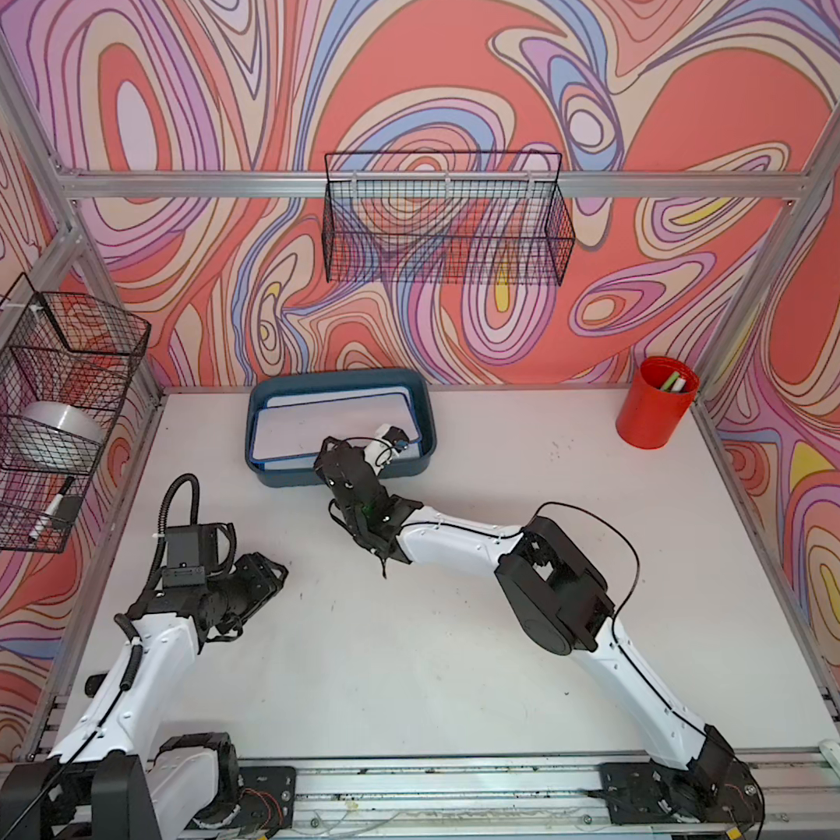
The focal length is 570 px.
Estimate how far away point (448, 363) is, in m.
1.231
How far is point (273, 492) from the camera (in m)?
1.064
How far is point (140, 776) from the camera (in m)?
0.421
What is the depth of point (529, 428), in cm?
119.5
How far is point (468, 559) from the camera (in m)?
0.662
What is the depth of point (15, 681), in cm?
82.6
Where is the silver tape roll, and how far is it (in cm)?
(75, 433), 71.0 cm
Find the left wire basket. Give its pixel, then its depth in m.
(12, 439), 0.716 m
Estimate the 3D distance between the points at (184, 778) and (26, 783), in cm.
19.9
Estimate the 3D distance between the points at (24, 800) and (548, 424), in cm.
100.0
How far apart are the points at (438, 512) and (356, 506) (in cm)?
11.3
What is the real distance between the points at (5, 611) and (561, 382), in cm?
108.2
